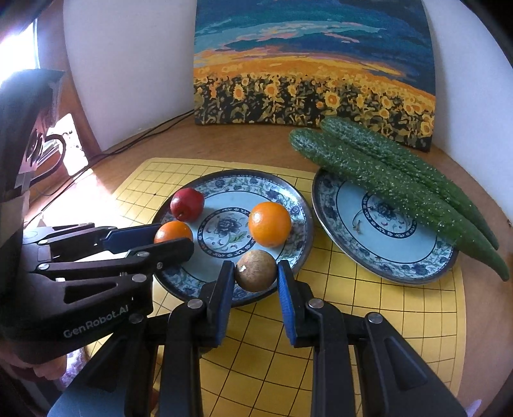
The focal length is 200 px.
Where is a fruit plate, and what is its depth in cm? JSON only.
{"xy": [232, 191], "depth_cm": 20.9}
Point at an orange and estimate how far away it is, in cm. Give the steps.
Pixel: (269, 225)
Edge pixels: (270, 201), (270, 247)
Apparent size = 247 - 201 = 46 px
Actual size ~ 3.5 cm
Distance from the camera = focal length * actual size / apparent size = 200 * 3.5 / 46 = 15.2 cm
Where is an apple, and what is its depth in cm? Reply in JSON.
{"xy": [188, 201], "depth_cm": 17.0}
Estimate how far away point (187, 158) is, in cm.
27.9
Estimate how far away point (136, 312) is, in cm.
6.7
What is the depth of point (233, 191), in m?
0.209
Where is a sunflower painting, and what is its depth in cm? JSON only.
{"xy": [298, 63], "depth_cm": 26.7}
